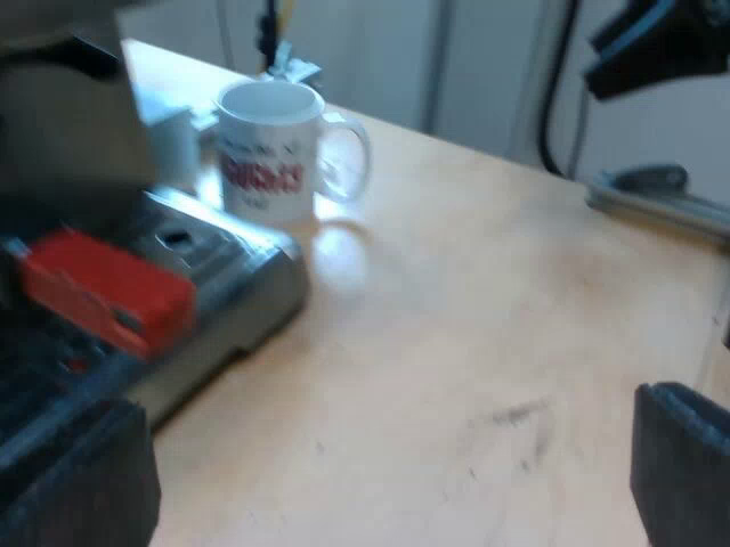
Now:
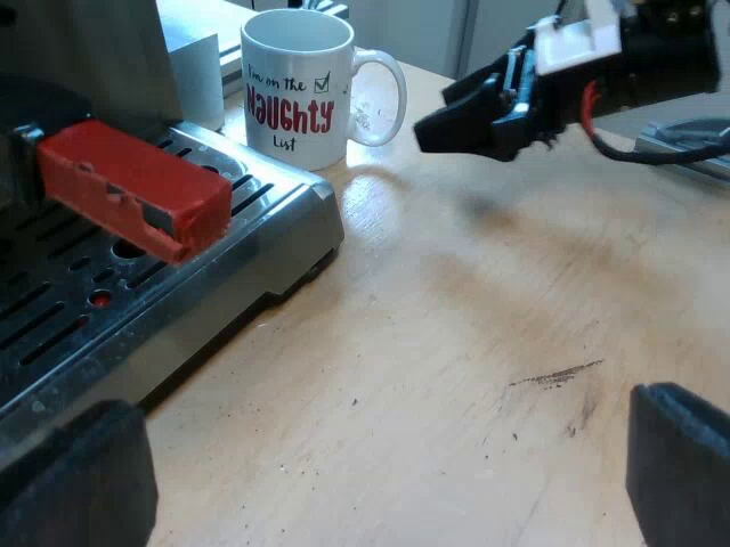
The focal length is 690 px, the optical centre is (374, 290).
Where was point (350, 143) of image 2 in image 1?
[320, 198]
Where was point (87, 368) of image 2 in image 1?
hidden
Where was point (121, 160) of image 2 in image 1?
[92, 266]
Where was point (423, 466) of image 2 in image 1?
[386, 507]
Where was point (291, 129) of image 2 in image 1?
[263, 190]
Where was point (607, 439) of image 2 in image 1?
[556, 474]
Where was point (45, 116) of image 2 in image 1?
[27, 230]
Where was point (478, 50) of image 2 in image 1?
[451, 91]
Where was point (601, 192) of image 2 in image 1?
[556, 236]
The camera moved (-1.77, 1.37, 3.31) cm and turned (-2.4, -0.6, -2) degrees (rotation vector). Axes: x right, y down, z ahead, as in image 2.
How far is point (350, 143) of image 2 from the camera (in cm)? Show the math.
In image 1: (320, 198)
Lens distortion: small
Corrected for the turn = (320, 198) rotated by (2.4, 0.6, 2) degrees = (331, 167)
Shift in y = 167 - 143 = 24 px
Pixels from centre = 167 - 290 = -123 px
Depth = (focal length * move down - pixels from centre * move ahead) / shift = (690 * 1.37 - (-123) * 3.31) / 24 = (945.3 - (-407.13)) / 24 = 1352.43 / 24 = 56.4 cm
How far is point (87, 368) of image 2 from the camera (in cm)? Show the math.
In image 1: hidden, so can't triangulate
Depth by eye ~ 30.1 cm
